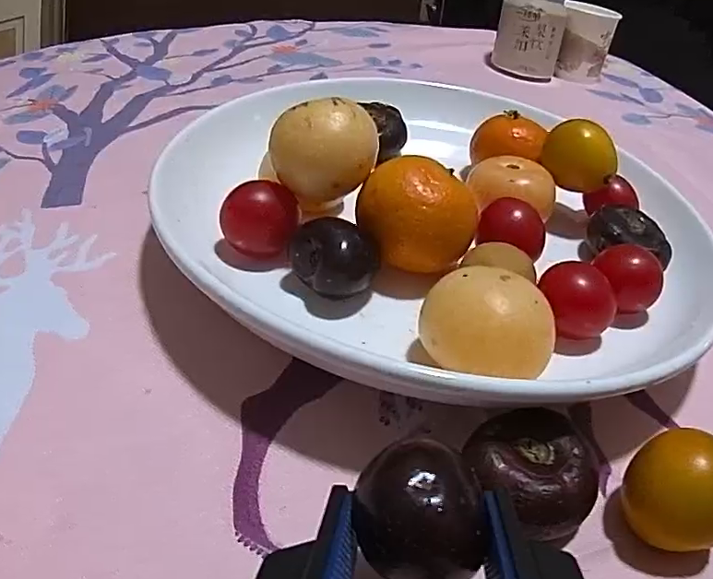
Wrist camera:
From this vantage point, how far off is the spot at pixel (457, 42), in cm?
Around 59.1 centimeters.
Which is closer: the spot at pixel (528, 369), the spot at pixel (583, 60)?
The spot at pixel (528, 369).
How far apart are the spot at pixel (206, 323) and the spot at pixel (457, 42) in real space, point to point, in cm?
Around 50.9 centimeters.
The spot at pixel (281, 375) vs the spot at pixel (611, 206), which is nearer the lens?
The spot at pixel (281, 375).
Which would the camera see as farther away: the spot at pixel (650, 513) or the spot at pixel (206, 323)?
The spot at pixel (206, 323).
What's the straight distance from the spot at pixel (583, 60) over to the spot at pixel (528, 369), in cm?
Around 49.0 centimeters.
